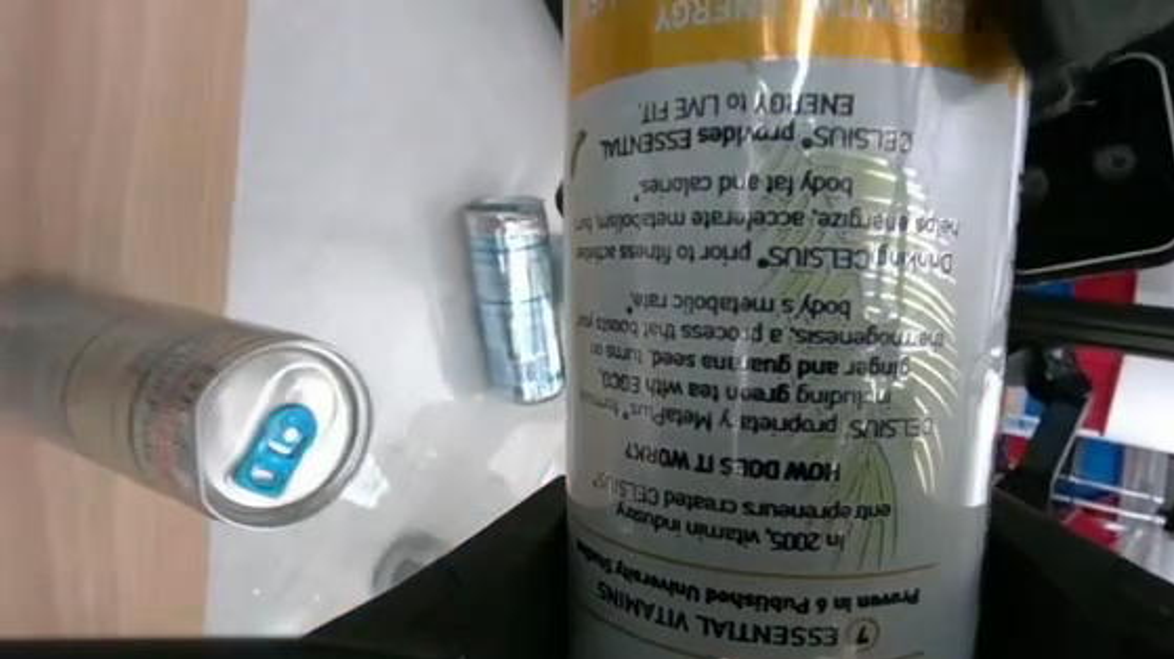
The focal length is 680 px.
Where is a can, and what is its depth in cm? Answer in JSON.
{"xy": [801, 126], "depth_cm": 6.6}
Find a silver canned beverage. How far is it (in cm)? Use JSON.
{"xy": [507, 221], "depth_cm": 41.8}
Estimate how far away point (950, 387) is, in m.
0.072
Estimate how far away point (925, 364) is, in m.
0.071
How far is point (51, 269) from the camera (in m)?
0.236
